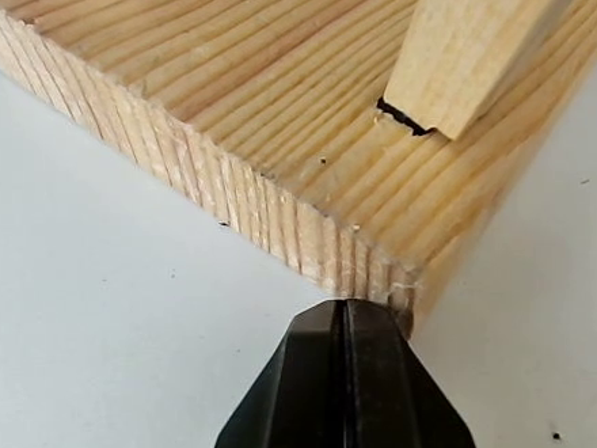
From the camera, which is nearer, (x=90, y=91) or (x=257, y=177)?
(x=257, y=177)

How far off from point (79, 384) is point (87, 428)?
11mm

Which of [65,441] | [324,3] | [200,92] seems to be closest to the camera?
[65,441]

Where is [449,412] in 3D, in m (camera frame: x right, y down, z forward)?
(0.023, 0.028, 0.058)

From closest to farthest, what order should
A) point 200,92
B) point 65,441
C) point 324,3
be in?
point 65,441 < point 200,92 < point 324,3

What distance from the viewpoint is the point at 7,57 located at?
0.483ft

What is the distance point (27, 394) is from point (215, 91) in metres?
0.086

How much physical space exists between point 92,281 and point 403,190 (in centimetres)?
8.4

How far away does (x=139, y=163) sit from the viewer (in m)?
0.133

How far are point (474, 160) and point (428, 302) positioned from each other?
38 mm

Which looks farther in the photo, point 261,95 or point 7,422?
point 261,95

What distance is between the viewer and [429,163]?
4.06 inches

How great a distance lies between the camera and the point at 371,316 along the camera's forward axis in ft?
0.251

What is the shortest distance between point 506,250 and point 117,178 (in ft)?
0.402

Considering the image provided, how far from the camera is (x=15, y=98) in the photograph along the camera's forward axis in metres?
0.155

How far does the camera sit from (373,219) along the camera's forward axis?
0.092m

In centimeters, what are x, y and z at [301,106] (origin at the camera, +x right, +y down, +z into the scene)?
(0.1, -3.0, 11.4)

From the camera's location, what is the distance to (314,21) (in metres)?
0.139

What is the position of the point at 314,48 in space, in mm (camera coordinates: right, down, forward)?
(5, -51, 130)

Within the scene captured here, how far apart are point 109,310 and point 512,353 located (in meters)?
0.106

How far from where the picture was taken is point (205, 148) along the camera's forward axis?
0.348ft

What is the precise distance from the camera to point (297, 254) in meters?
0.106
